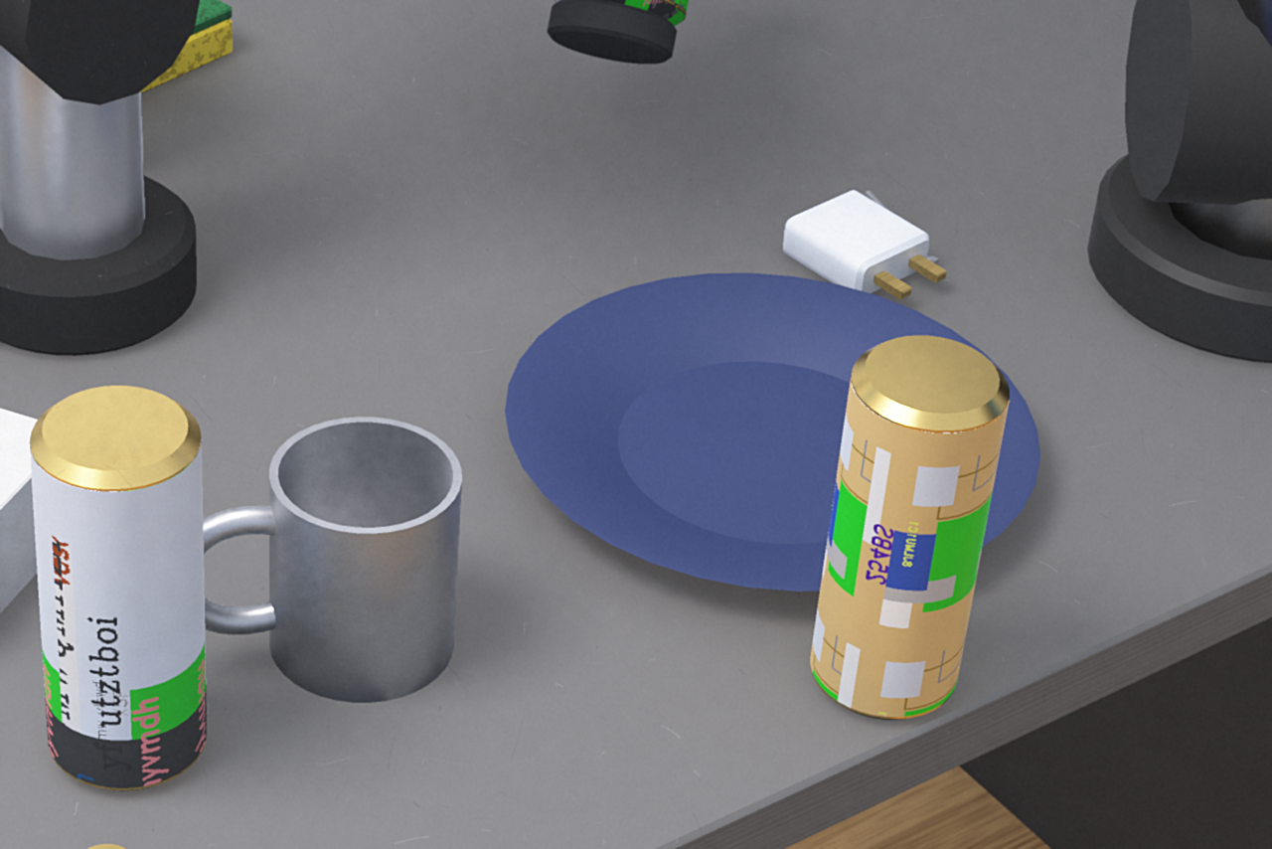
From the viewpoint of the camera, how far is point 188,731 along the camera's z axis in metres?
0.955

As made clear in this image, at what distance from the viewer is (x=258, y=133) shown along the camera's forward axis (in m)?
1.309

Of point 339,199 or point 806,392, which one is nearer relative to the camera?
point 806,392

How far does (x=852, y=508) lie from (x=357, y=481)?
0.593 ft

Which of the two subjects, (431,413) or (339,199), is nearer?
(431,413)

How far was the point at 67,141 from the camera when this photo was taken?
1.120 metres

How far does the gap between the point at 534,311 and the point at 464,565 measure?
0.567ft

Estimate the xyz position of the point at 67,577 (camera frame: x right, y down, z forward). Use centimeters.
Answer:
(-17.9, 4.8, 90.5)

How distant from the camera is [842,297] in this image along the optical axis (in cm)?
120.4

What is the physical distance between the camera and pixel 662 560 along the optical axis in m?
1.052

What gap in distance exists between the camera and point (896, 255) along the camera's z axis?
1.235 meters

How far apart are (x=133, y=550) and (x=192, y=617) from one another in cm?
4.4

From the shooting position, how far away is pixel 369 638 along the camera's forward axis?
0.987 metres

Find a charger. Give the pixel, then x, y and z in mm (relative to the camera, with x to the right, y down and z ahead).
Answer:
(860, 246), at (96, -76, 1233)

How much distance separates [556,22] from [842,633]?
0.387 metres

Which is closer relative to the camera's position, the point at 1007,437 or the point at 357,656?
the point at 357,656

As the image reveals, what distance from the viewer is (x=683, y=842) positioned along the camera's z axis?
0.962m

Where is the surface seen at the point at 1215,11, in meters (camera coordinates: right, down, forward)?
(0.234, -0.167, 1.161)
